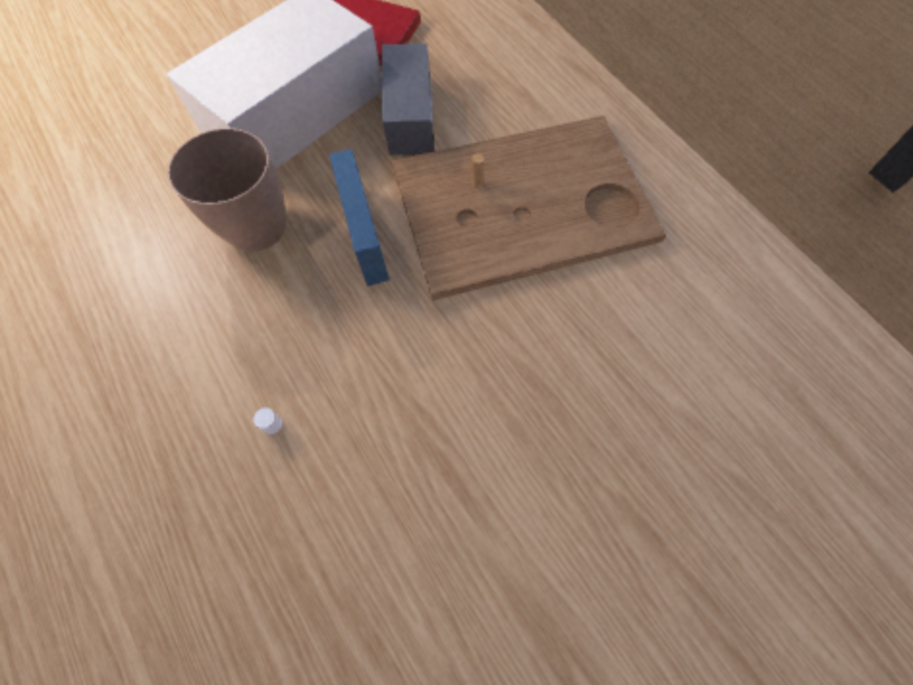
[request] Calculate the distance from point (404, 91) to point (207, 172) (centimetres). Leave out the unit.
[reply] 19
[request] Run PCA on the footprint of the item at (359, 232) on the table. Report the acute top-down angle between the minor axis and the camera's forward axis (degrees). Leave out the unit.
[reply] 73
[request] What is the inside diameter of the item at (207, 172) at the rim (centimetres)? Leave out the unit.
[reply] 7
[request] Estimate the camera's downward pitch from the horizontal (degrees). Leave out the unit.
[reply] 66
